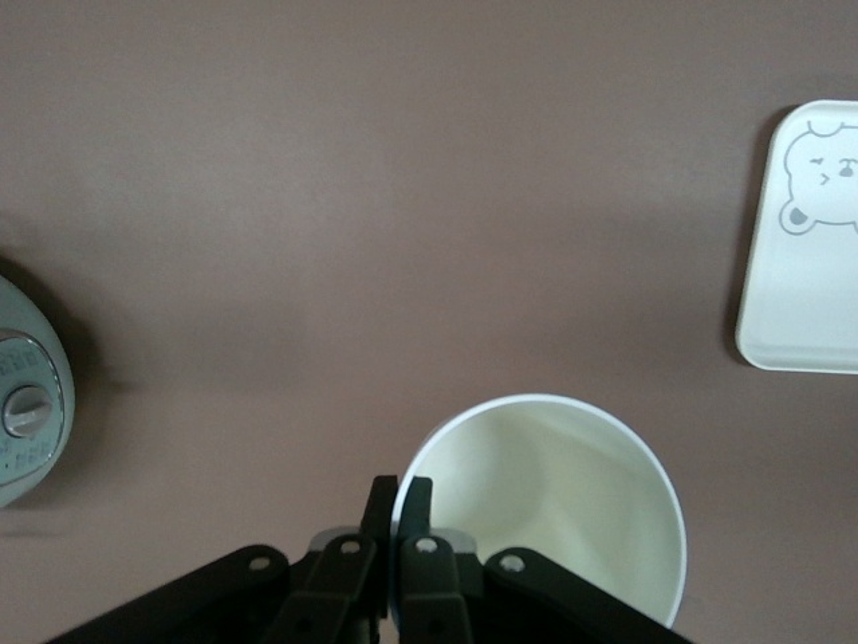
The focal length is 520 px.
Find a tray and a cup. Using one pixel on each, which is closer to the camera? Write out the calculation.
Tray: at (799, 298), depth ≈ 44.6 cm
Cup: at (540, 472), depth ≈ 20.5 cm
Depths: 20.5 < 44.6
Answer: cup
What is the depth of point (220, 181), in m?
0.44
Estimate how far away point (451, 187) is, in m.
0.44
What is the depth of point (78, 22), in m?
0.42
